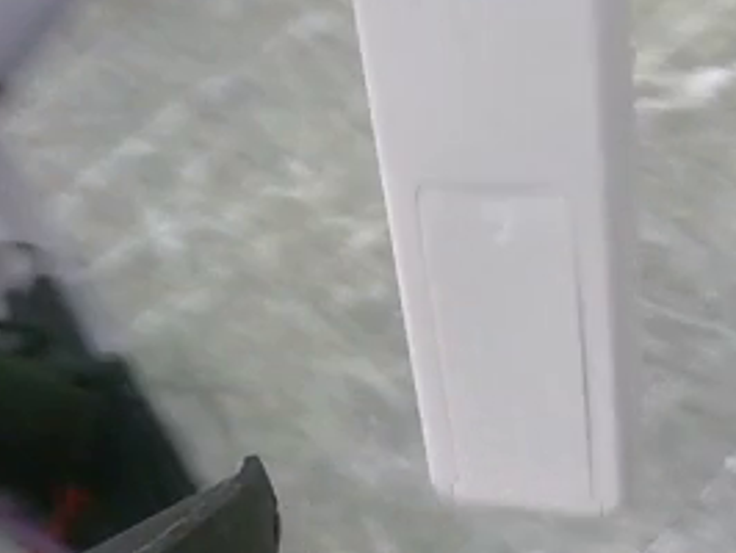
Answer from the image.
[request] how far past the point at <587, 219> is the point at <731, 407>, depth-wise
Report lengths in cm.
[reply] 18.6
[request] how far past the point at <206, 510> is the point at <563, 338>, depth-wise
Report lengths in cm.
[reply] 3.0
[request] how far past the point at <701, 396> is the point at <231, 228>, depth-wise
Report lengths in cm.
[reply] 18.3
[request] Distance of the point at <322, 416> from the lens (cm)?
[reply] 45.2
